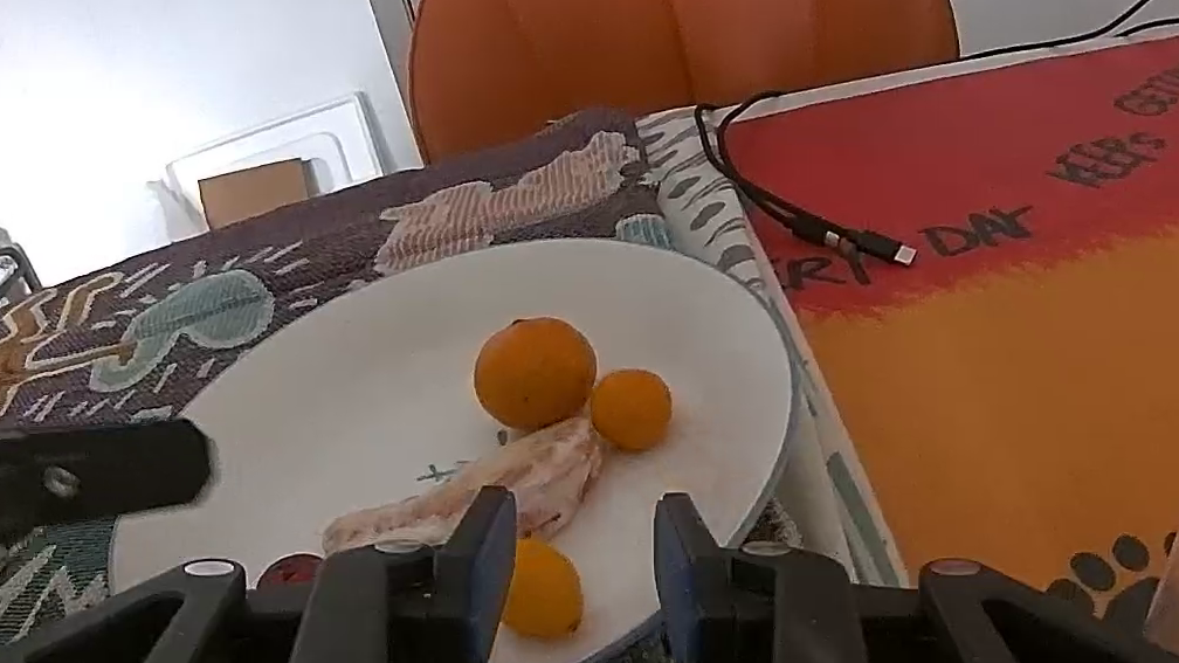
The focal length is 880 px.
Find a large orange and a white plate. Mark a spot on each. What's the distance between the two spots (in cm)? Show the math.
Large orange: pixel (532, 373), depth ≈ 26.7 cm
White plate: pixel (705, 336), depth ≈ 26.2 cm
Difference in the image plane ≈ 5.4 cm
Depth difference = 26.7 − 26.2 = 0.5 cm
Distance = √(difference in the image plane² + depth difference²) = √(5.4² + 0.5²) = 5.4 cm
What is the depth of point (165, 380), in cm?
39.1
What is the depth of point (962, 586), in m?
0.083
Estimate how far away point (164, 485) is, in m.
0.135
